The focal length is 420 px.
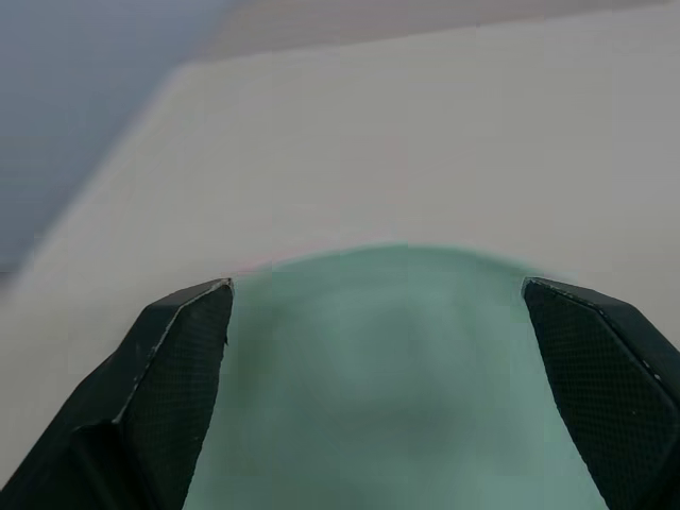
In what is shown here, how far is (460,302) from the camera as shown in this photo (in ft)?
0.533

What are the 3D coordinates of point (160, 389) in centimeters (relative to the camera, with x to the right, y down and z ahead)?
(-2.8, 2.1, 6.5)

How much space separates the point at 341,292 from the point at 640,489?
123 millimetres

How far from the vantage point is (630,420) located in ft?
0.212

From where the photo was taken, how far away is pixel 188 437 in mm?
73

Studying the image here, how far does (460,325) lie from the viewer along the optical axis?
15.7cm

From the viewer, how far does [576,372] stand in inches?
3.15

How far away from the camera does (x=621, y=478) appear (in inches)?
2.65

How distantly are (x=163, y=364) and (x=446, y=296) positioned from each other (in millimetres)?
122

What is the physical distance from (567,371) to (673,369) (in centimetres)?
2.3

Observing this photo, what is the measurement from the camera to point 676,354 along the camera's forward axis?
65 mm

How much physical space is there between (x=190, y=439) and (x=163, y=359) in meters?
0.018

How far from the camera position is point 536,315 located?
97 mm

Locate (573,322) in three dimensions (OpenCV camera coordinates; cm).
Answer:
(4.6, 1.3, 8.1)

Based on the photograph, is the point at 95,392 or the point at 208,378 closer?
the point at 95,392

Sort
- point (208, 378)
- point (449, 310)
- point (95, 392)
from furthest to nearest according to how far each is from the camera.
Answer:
point (449, 310)
point (208, 378)
point (95, 392)

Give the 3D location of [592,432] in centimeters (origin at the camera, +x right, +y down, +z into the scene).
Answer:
(4.6, 3.2, 7.5)

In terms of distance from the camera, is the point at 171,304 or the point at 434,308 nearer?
the point at 171,304

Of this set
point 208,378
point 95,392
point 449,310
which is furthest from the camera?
point 449,310

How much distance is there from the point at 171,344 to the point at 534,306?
79 millimetres

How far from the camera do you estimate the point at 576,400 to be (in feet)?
0.261
